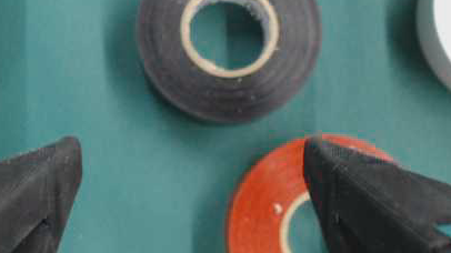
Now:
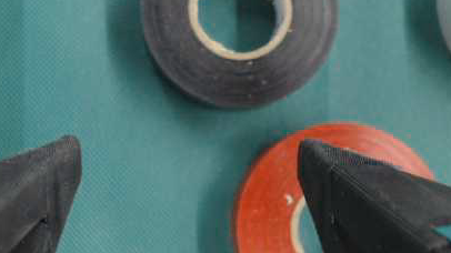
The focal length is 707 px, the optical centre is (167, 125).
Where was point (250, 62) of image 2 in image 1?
[239, 79]
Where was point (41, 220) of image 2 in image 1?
[42, 221]
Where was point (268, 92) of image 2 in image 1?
[257, 107]
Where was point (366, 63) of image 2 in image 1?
[350, 79]
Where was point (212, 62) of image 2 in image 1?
[203, 80]
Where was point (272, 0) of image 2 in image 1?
[260, 21]
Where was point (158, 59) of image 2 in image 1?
[152, 77]
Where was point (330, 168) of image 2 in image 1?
on the gripper
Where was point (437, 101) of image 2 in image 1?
[418, 114]
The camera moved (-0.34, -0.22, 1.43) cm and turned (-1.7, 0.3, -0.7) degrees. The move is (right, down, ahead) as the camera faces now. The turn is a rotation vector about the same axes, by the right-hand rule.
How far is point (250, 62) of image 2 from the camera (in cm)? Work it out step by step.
Match in image 1: (239, 79)
Lens distortion: small
With the camera's turn undone = (239, 79) rotated by (1.7, -0.3, 0.7) degrees = (236, 59)
Parallax in x = 236 − 250 = -14 px
Pixels from centre = 236 − 167 = 69 px
Depth = (focal length × move right − pixels from centre × move ahead) ÷ parallax = (707 × (-0.34) − 69 × 1.43) ÷ (-14) = (-240.38 − 98.67) ÷ (-14) = -339.05 ÷ (-14) = 24.2 cm
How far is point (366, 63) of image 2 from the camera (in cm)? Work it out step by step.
Match in image 1: (350, 79)
Lens distortion: small
With the camera's turn undone = (350, 79) rotated by (1.7, -0.3, 0.7) degrees = (347, 60)
Parallax in x = 347 − 366 = -19 px
Pixels from centre = 347 − 167 = 180 px
Depth = (focal length × move right − pixels from centre × move ahead) ÷ parallax = (707 × (-0.34) − 180 × 1.43) ÷ (-19) = (-240.38 − 257.4) ÷ (-19) = -497.78 ÷ (-19) = 26.2 cm
